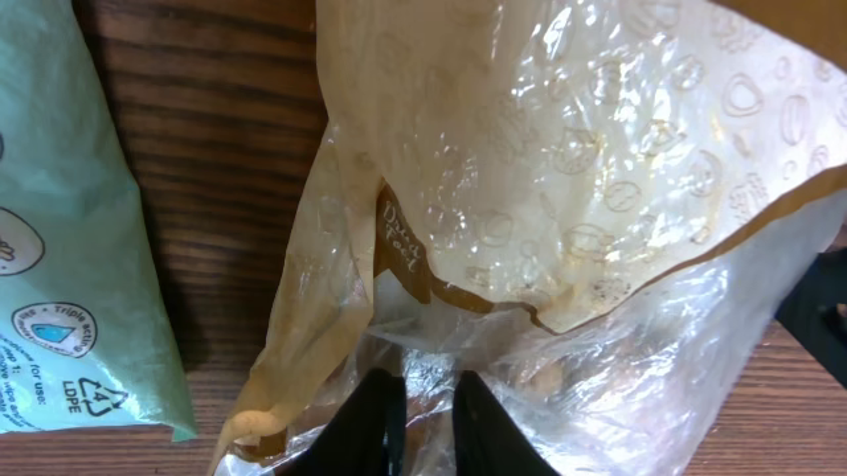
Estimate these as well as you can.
Prompt: How do I reposition the tool tip sideways and up or down so it's aimed at the tan PanTree pouch?
Response: right by 32 millimetres and up by 51 millimetres

Prompt: How far must you still advance to be level with the tan PanTree pouch?
Response: about 20 millimetres

Prompt: How far away from the fingertips is the teal packet?
Response: about 65 millimetres

